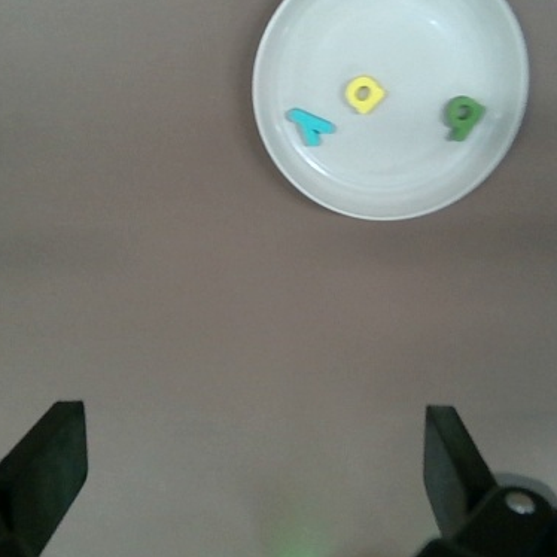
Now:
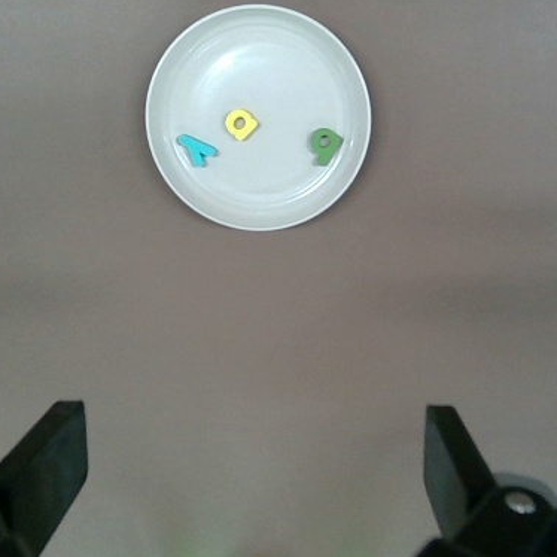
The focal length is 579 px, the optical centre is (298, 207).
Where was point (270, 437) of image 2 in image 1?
[384, 437]
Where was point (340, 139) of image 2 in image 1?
[482, 109]
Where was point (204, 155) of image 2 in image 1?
[319, 132]
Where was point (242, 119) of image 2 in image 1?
[365, 89]
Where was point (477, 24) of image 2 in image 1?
out of view
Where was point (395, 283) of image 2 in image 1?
[534, 272]
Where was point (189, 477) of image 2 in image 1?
[295, 478]
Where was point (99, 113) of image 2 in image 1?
[191, 85]
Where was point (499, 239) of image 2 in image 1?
out of view
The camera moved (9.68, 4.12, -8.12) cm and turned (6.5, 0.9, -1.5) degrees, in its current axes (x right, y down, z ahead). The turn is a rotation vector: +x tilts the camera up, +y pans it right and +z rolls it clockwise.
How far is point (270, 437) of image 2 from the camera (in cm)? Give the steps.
Same point in image 1: (384, 437)
Lens distortion: small
Corrected for the turn = (384, 437) rotated by (-6.5, -0.9, 1.5) degrees = (372, 519)
Disparity in x = 372 - 270 = 102 px
Pixels from centre = 372 - 298 = 74 px
Depth = (focal length * move right - pixels from centre * move ahead) / disparity = (579 * 9.68 - 74 * (-8.12)) / 102 = (5604.72 - (-600.88)) / 102 = 6205.6 / 102 = 60.8 cm
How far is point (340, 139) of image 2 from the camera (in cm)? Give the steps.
Same point in image 1: (482, 109)
Lens distortion: small
Corrected for the turn = (482, 109) rotated by (-6.5, -0.9, 1.5) degrees = (471, 181)
Disparity in x = 471 - 340 = 131 px
Pixels from centre = 471 - 298 = 173 px
Depth = (focal length * move right - pixels from centre * move ahead) / disparity = (579 * 9.68 - 173 * (-8.12)) / 131 = (5604.72 - (-1404.76)) / 131 = 7009.48 / 131 = 53.5 cm
